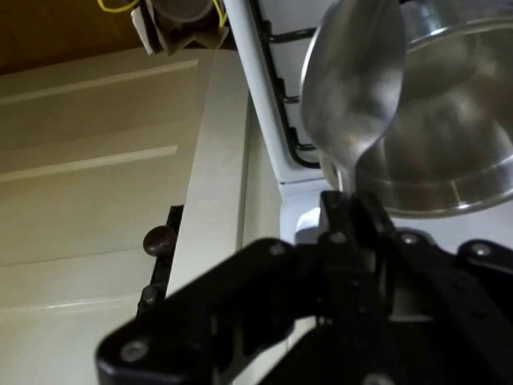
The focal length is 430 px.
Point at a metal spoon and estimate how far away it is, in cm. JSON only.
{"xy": [351, 76], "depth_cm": 17.1}
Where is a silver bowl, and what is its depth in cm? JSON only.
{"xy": [509, 80], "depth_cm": 30.2}
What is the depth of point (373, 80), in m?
0.17
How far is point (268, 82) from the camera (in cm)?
38.8
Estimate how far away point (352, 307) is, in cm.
9.0
